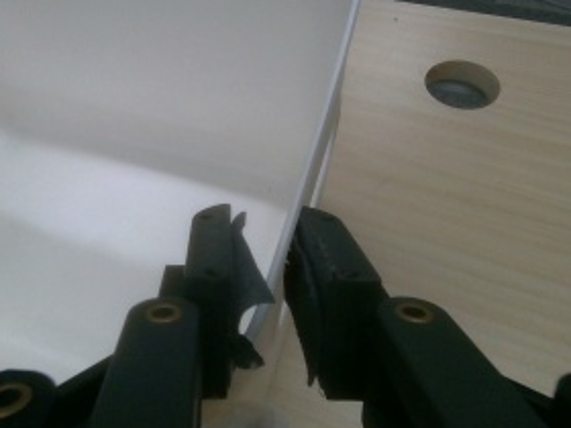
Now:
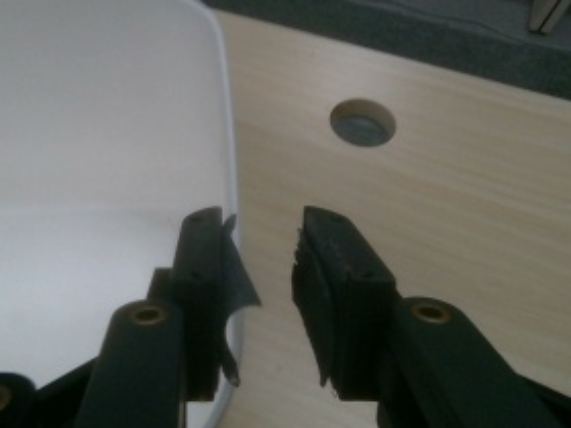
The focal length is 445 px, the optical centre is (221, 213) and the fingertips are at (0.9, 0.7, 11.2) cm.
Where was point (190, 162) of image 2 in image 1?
[294, 127]
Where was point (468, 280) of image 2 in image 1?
out of view
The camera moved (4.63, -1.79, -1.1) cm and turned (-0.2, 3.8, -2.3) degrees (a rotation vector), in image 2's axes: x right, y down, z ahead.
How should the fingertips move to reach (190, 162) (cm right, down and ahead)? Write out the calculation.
Same point in image 1: (294, 127)
Lens distortion: small
Without the rotation = (294, 127) rotated by (0.2, -3.8, 2.3) degrees = (267, 129)
Disparity in x = 267 - 190 = 77 px
Pixels from centre = 267 - 221 = 46 px
Depth = (focal length * move right - pixels from centre * move ahead) / disparity = (445 * 4.63 - 46 * (-1.1)) / 77 = (2060.35 - (-50.6)) / 77 = 2110.95 / 77 = 27.4 cm
Right of the camera = (x - centre x) * depth / focal length = (190 - 221) * 27.4 / 445 = -1.9 cm
Down from the camera = (y - centre y) * depth / focal length = (162 - 213) * 27.4 / 445 = -3.1 cm
Offset = (right, down, depth) - fingertips = (-1.9, -3.1, 27.4) - (0.9, 0.7, 11.2) = (-2.8, -3.8, 16.2) cm
If I closed now, would that point be between the fingertips? no
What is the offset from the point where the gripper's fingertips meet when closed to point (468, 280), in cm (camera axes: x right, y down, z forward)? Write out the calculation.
Same point in image 1: out of view, so can't triangulate
Depth by eye ≈ 26.8 cm
Right of the camera = (x - centre x) * depth / focal length = (468 - 221) * 26.8 / 445 = 14.9 cm
Down from the camera = (y - centre y) * depth / focal length = (280 - 213) * 26.8 / 445 = 4.0 cm
Offset = (right, down, depth) - fingertips = (14.9, 4.0, 26.8) - (0.9, 0.7, 11.2) = (14.0, 3.3, 15.6) cm
If I closed now, would that point be between the fingertips? no
